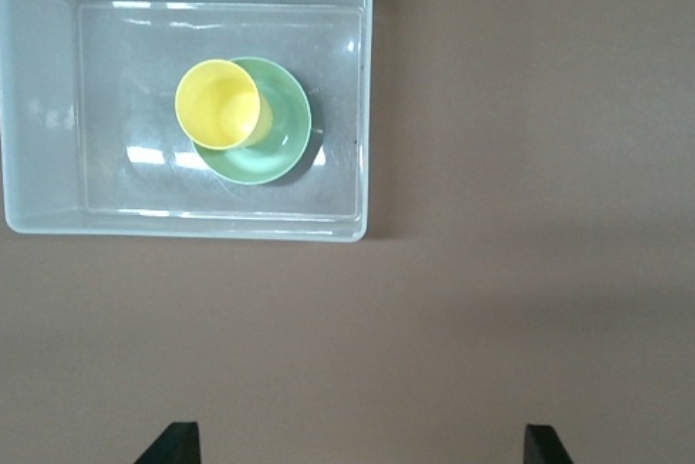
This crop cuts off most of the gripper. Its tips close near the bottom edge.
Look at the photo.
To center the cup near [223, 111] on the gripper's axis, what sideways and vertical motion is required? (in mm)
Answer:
154 mm to the left, 160 mm up
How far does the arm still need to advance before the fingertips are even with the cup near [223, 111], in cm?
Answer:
37.0 cm
